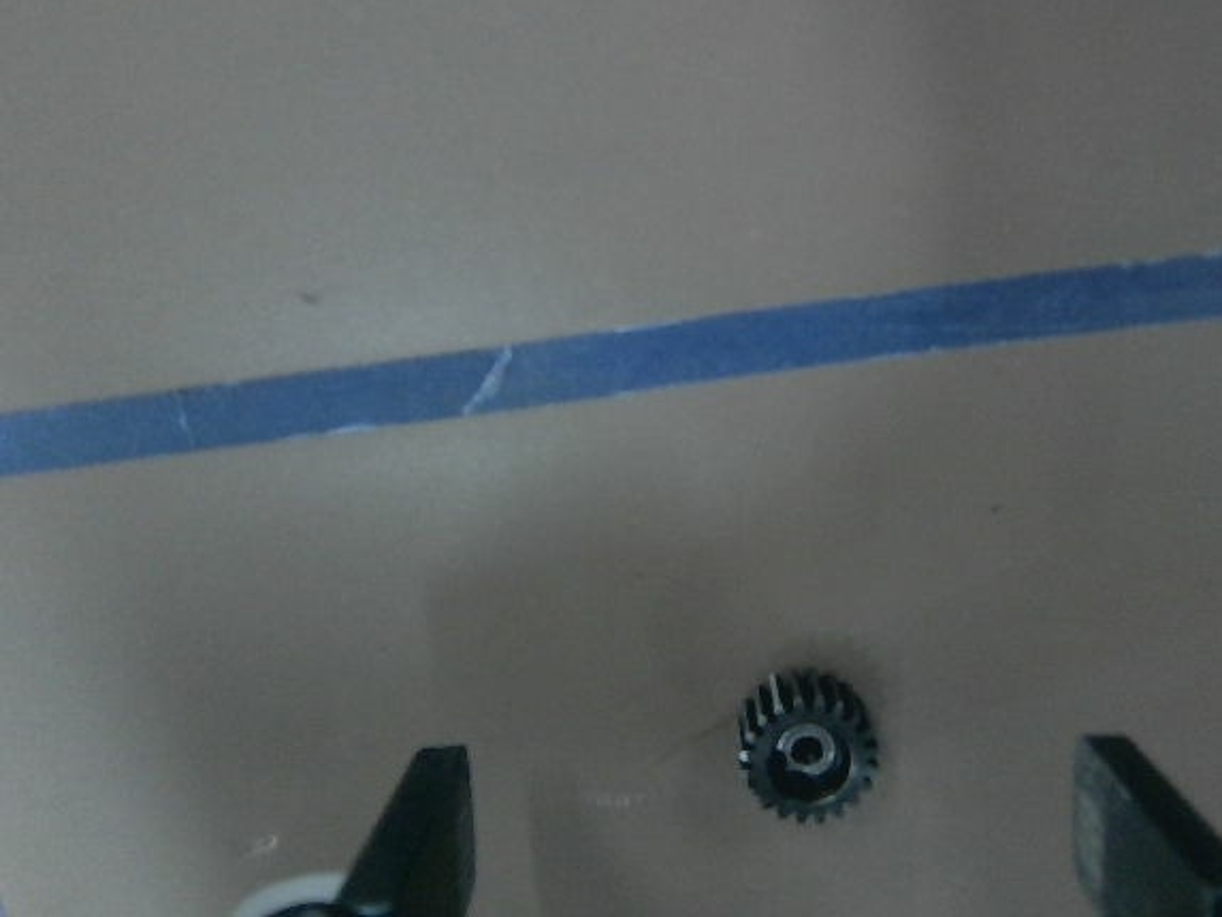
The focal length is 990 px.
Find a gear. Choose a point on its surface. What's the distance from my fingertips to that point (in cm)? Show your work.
Where the fingertips would meet: at (764, 763), depth ≈ 16.0 cm
Gear: at (807, 745), depth ≈ 15.9 cm
Forward = object depth - fingertip depth = 15.9 - 16.0 = -0.1 cm
Right of the fingertips ≈ 0.7 cm
Down from the fingertips ≈ -0.3 cm
Straight-line distance = √(forward² + right² + down²) = √((-0.1)² + 0.7² + (-0.3)²) = 0.8 cm
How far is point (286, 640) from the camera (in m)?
0.160
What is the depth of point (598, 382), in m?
0.153
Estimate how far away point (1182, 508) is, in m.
0.157
